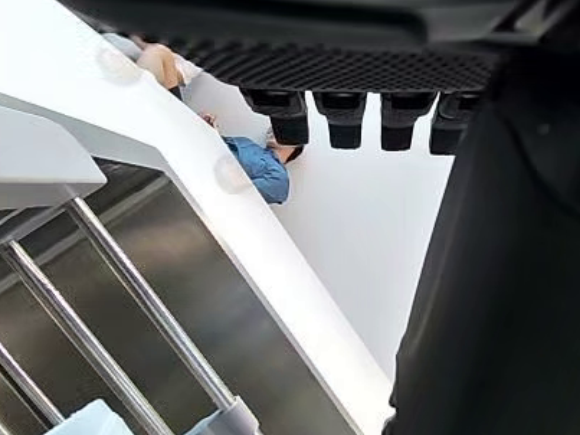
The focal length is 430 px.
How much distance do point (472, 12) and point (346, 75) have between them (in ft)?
0.12

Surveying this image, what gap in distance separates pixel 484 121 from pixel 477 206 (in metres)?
0.01

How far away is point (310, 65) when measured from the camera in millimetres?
77

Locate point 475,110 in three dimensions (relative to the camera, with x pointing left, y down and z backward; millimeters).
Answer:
(-25, -15, -56)

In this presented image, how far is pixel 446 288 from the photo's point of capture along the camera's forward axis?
5.6 centimetres

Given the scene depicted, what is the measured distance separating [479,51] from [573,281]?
0.03 meters

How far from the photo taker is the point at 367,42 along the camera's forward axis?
5.1 cm

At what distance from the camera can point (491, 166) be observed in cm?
4.9

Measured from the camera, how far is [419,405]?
6.2 centimetres

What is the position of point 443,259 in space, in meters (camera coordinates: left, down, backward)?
(-0.021, 0.006, -0.057)

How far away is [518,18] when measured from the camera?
43 mm

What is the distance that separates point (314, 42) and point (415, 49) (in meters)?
0.01

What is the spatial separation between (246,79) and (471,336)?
66 mm

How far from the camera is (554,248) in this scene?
4.4 centimetres

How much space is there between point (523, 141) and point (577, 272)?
1.6cm

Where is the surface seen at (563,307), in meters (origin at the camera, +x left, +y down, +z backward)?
(-0.031, 0.010, -0.045)

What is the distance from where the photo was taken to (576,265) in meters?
0.04

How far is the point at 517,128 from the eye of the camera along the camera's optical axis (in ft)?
0.15
